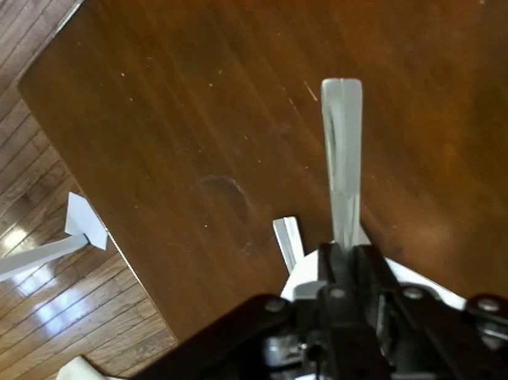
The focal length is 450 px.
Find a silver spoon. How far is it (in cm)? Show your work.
Position in the image: (343, 142)
Endpoints: (341, 78), (345, 251)
Size in the image = √((345 - 341)² + (251 - 78)²) = 173 px
Actual size ≈ 6.1 cm
Depth = focal length · actual size / size in the image = 450 · 6.1 / 173 = 15.9 cm
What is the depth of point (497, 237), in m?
0.28
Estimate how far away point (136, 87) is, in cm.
35.8
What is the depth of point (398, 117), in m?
0.29
